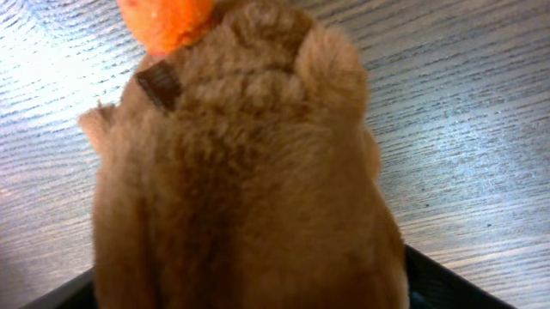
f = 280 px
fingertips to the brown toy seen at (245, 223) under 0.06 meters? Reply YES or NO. YES
